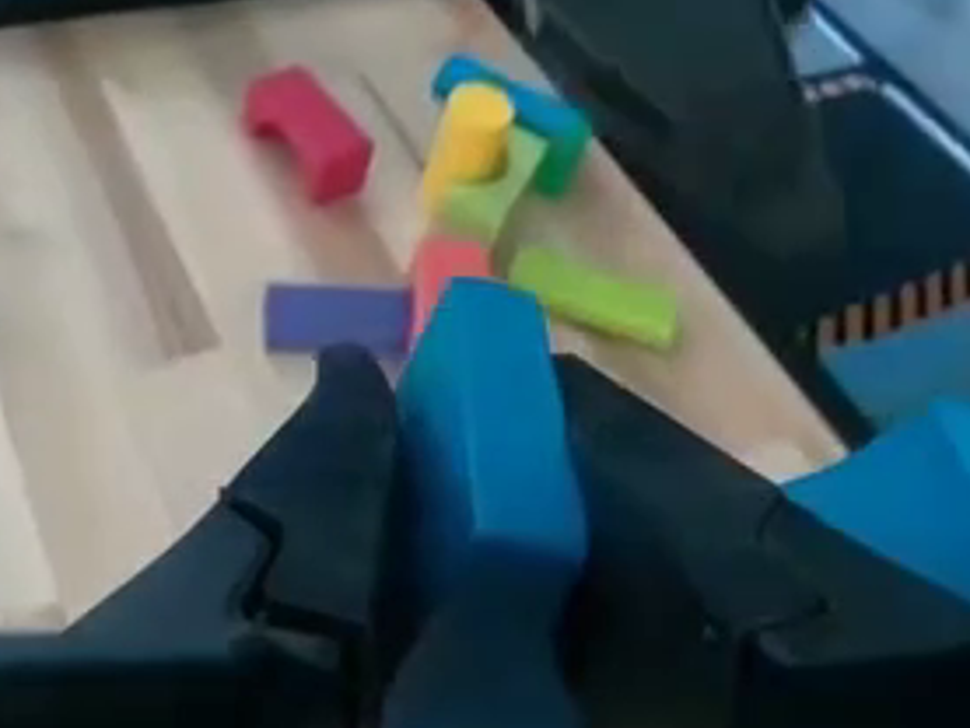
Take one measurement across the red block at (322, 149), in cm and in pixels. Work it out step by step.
Physical span ≈ 6.8 cm
Opposite edges: (259, 82), (360, 189)
Apparent span = sqrt((360 - 259)^2 + (189 - 82)^2) = 147 px
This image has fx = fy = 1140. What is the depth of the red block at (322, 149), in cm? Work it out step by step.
Distance from the camera = focal length * physical span / apparent span = 1140 * 6.8 / 147 = 52.7 cm
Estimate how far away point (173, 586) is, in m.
0.063
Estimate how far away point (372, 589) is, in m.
0.065
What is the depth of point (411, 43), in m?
0.616
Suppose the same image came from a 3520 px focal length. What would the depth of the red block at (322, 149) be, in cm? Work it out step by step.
Distance from the camera = focal length * physical span / apparent span = 3520 * 6.8 / 147 = 162.8 cm
